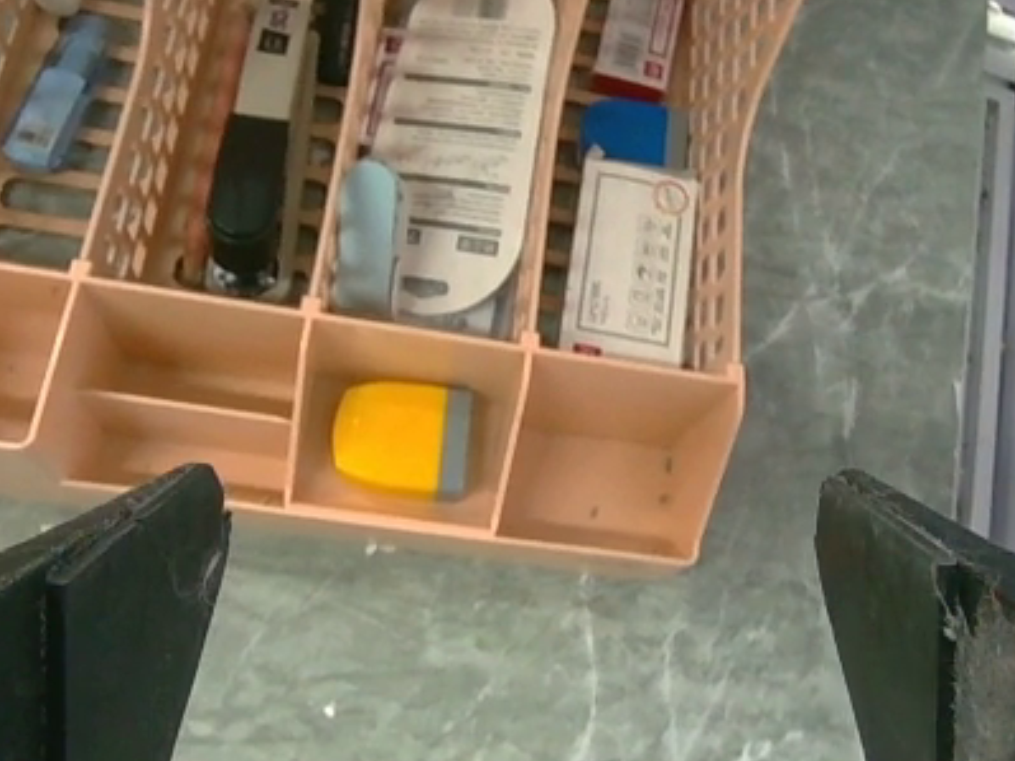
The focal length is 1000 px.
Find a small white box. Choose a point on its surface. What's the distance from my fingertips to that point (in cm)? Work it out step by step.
Where the fingertips would meet: pixel (537, 477), depth ≈ 14.9 cm
Small white box: pixel (637, 212), depth ≈ 45.4 cm
Forward = object depth − fingertip depth = 45.4 − 14.9 = 30.5 cm
Right of the fingertips ≈ 3.9 cm
Down from the fingertips ≈ -8.6 cm
Total distance = √(forward² + right² + down²) = √(30.5² + 3.9² + (-8.6)²) = 31.9 cm
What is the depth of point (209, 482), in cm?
14.2
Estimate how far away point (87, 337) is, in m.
0.357
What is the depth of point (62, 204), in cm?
44.3
